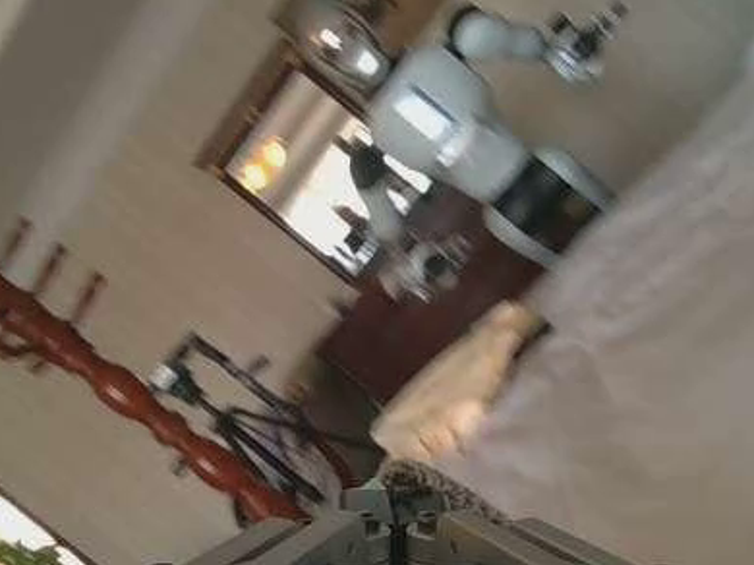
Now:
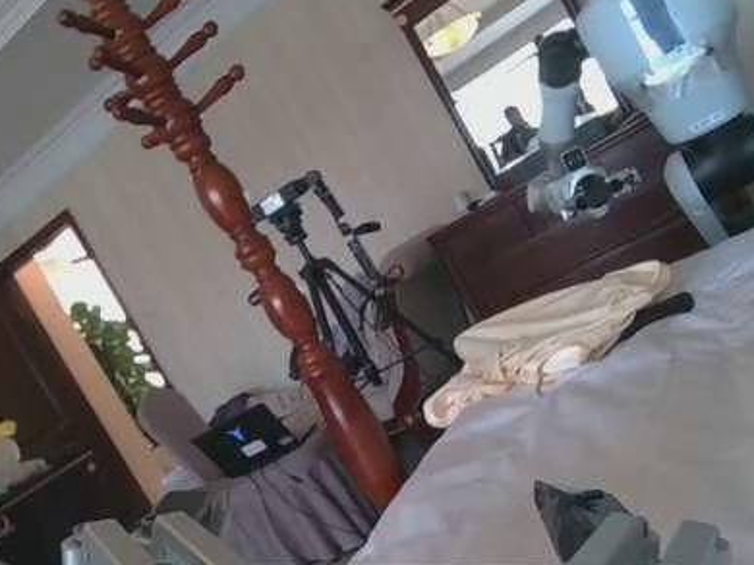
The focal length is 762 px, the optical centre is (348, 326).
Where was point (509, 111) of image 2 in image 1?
[342, 211]
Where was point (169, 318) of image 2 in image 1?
[98, 522]
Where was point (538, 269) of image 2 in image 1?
[420, 341]
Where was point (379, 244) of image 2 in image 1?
[274, 375]
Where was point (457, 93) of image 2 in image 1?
[289, 216]
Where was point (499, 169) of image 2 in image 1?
[353, 268]
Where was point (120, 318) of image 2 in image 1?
[47, 541]
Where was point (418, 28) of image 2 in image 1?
[229, 169]
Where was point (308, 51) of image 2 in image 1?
[141, 226]
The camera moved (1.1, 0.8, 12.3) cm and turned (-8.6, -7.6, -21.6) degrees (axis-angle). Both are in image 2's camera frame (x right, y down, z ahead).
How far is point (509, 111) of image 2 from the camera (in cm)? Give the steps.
Same point in image 1: (342, 211)
Lens distortion: small
With the camera's turn undone = (342, 211) rotated by (8.6, 7.6, 21.6) degrees = (510, 117)
Disparity in y = 117 − 111 = 6 px, too small to triangulate
Depth by eye ≈ 338.8 cm
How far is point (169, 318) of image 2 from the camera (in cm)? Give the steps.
Same point in image 1: (98, 522)
Lens distortion: small
With the camera's turn undone = (98, 522) rotated by (8.6, 7.6, 21.6) degrees = (177, 320)
Disparity in x = 177 − 169 = 8 px, too small to triangulate
Depth by eye ≈ 457.1 cm
